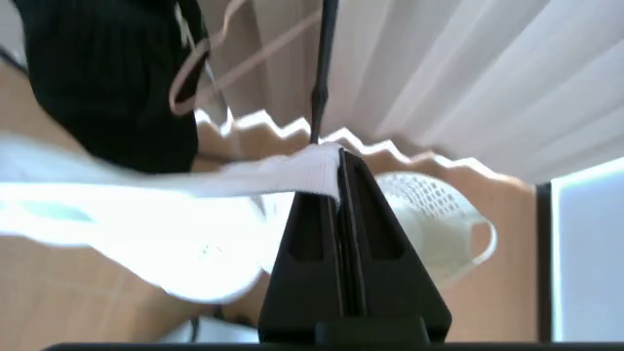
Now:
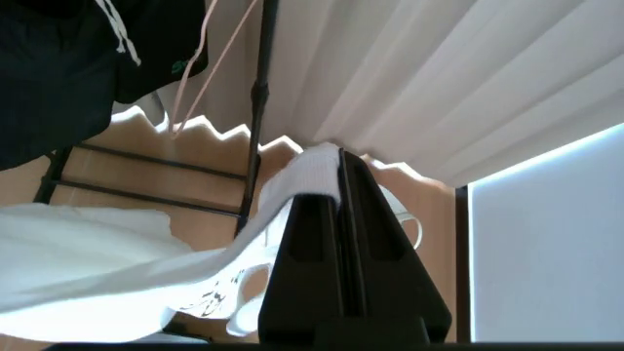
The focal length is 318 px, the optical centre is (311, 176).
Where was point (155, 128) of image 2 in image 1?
[219, 128]
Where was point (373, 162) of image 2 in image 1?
[437, 159]
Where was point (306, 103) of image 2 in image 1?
[366, 100]
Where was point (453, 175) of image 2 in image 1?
[532, 173]
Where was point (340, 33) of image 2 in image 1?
[402, 26]
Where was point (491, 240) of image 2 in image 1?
[582, 246]
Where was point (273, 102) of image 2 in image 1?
[332, 101]
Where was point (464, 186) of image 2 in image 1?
[547, 183]
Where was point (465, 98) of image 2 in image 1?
[550, 87]
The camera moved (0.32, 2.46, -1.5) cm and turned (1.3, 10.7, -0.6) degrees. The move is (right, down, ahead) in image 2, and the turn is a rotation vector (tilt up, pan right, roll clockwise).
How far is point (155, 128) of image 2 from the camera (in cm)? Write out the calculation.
In image 1: (219, 128)
Lens distortion: small
Corrected for the turn = (219, 128) rotated by (-1.3, -10.7, 0.6) degrees = (151, 131)
Disparity in x = 151 - 155 = -4 px, too small to triangulate
Depth by eye ~ 137.2 cm
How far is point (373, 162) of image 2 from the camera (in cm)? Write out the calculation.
In image 1: (437, 159)
Lens distortion: small
Corrected for the turn = (437, 159) rotated by (-1.3, -10.7, 0.6) degrees = (372, 168)
Disparity in y = 168 - 162 = 6 px, too small to triangulate
Depth by eye ~ 150.4 cm
